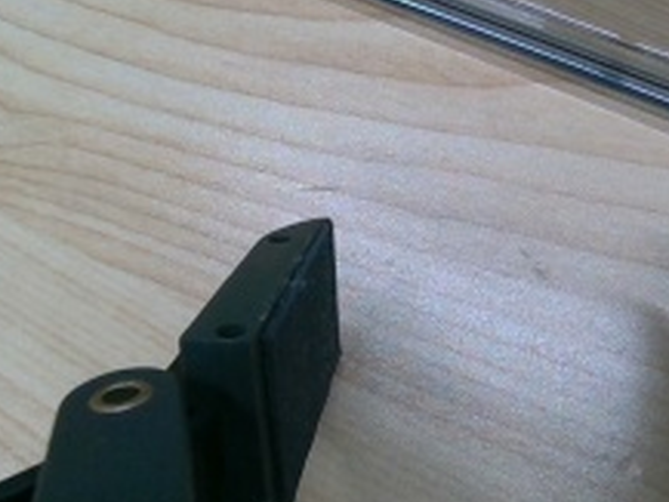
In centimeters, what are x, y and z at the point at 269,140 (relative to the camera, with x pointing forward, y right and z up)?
(13.2, -1.2, 2.1)

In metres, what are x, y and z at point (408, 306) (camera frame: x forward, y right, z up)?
(0.110, 0.012, -0.009)

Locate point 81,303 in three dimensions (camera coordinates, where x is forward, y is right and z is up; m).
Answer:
(0.120, -0.041, -0.009)

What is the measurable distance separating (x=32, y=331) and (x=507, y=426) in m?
0.08

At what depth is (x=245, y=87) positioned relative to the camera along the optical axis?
139 millimetres

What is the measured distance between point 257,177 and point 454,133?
38 mm

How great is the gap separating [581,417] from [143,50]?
4.47 inches

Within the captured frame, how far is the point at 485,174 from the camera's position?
0.395 ft

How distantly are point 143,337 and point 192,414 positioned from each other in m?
0.05

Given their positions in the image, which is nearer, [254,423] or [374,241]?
[254,423]

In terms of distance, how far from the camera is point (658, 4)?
5.30 inches

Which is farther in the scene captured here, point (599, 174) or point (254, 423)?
point (599, 174)

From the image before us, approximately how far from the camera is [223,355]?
2.51 inches

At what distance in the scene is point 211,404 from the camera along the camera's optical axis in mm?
65

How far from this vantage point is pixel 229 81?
0.14 metres

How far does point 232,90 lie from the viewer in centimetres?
13.9

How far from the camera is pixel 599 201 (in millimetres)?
114

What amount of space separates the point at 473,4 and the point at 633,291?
0.07m

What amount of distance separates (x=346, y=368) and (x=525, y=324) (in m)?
0.03

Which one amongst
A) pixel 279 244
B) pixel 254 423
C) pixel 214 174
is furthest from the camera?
pixel 214 174

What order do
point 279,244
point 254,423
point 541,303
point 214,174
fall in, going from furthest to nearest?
1. point 214,174
2. point 541,303
3. point 279,244
4. point 254,423

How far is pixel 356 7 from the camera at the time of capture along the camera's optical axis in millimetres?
147

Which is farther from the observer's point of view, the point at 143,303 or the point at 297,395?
the point at 143,303
